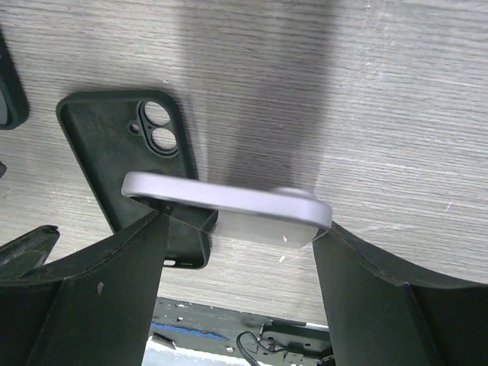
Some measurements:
Query: How far must the arm move sideways so the gripper is aligned with the black phone case seen at (97, 120) (inches)? Format: JSON Count left as positive.
Result: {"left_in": 3.5}
Query: Depth to the black phone case seen at (97, 120), please. Report lengths in inches. Format: JSON
Result: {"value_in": 7.2}
